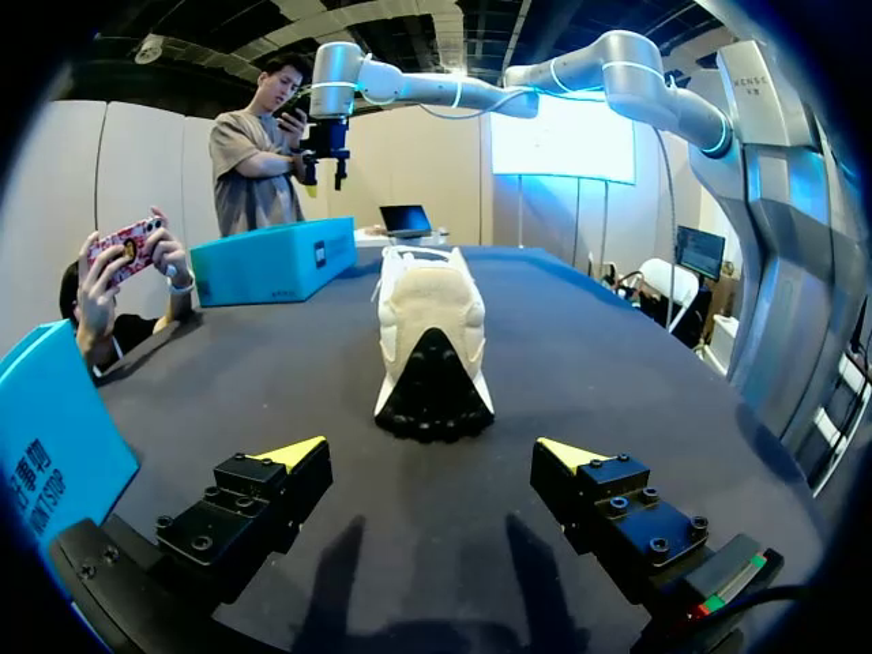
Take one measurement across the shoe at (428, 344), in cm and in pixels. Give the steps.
Physical size ≈ 7.0 cm
Endpoints: (380, 344), (484, 344)
Size in pixels = 484 - 380 = 104 px
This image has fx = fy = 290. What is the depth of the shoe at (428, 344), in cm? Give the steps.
Depth = focal length · physical size / size in pixels = 290 · 7.0 / 104 = 19.5 cm
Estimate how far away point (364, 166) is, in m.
2.29
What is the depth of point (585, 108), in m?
1.24
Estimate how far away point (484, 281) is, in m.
0.60
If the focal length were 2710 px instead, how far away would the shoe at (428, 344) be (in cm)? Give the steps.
Depth = focal length · physical size / size in pixels = 2710 · 7.0 / 104 = 182.4 cm
